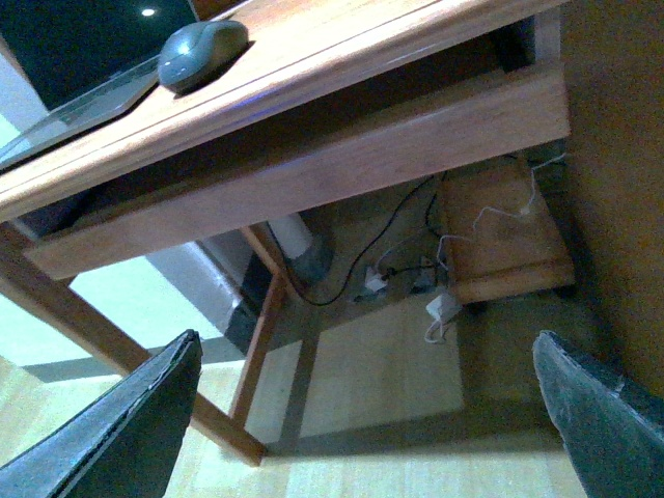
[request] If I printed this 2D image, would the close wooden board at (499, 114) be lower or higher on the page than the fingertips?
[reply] Higher.
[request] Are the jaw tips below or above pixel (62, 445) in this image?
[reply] Above.
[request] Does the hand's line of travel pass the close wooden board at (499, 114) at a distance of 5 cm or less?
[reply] No.
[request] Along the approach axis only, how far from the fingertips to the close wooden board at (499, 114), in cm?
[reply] 18.3 cm.
